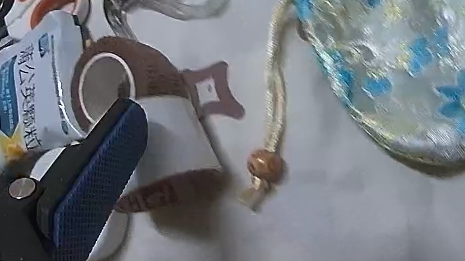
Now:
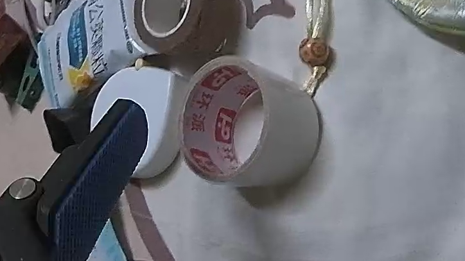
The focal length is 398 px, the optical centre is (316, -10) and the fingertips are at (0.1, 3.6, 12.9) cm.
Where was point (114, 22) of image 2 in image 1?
[46, 93]
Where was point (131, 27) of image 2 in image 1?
[67, 106]
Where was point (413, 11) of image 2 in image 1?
[377, 134]
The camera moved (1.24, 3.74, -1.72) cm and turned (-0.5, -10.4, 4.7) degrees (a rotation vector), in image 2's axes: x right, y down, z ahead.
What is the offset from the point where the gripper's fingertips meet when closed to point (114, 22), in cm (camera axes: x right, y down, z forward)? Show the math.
Same point in image 1: (46, 93)
Lens distortion: too large to triangulate
Depth by eye ≈ 18.1 cm
Right of the camera ≈ -10.1 cm
Down from the camera ≈ 1.6 cm
Offset = (right, down, depth) − fingertips = (-10.1, 1.6, 18.1) − (0.1, 3.6, 12.9) = (-10.2, -2.0, 5.2) cm
Is that point where the fingertips would close? no
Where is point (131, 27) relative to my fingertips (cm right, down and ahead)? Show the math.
Same point in image 1: (67, 106)
Lens distortion: too large to triangulate
Depth by eye ≈ 17.6 cm
Right of the camera ≈ -8.8 cm
Down from the camera ≈ 1.8 cm
Offset = (right, down, depth) − fingertips = (-8.8, 1.8, 17.6) − (0.1, 3.6, 12.9) = (-8.9, -1.8, 4.7) cm
Is that point where the fingertips would close? no
